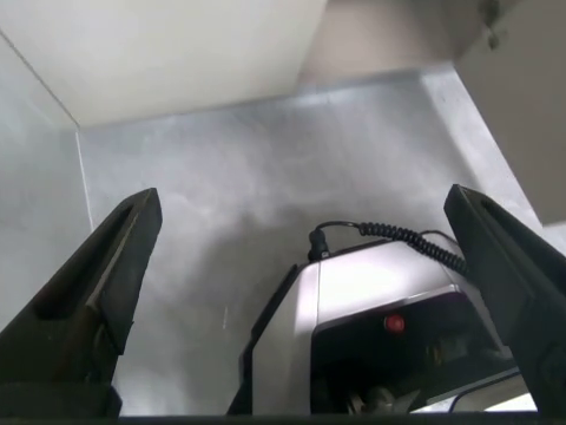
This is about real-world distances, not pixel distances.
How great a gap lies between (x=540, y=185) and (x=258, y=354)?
65.0cm

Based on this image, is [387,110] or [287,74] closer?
[287,74]

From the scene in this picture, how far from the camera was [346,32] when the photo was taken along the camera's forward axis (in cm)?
80.9

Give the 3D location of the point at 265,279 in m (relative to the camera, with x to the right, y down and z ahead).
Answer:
(-0.039, 0.138, 0.794)

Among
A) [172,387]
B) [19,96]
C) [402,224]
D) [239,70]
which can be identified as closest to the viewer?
[19,96]

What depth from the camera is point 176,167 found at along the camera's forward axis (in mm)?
802

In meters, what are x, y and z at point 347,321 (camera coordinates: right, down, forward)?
(0.092, 0.160, 0.562)

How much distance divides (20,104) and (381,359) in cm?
63.2

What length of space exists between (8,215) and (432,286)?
23.44 inches

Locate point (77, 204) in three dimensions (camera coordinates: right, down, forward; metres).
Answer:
(-0.381, -0.014, 0.696)

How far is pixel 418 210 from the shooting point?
0.889 metres

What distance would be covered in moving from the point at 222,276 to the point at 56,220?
12.62 inches

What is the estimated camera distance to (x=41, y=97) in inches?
21.44

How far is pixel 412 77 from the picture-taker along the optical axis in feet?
3.148

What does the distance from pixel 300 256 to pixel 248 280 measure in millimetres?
119

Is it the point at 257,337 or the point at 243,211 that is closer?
the point at 257,337

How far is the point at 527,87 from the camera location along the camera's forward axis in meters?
0.719

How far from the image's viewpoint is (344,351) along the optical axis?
1.834 feet

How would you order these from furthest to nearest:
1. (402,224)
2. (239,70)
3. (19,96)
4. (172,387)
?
(402,224) > (172,387) > (239,70) > (19,96)

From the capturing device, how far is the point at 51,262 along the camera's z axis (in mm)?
558

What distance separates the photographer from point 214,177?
81.4 cm

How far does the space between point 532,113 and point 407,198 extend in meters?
0.290

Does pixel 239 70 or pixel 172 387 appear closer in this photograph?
pixel 239 70
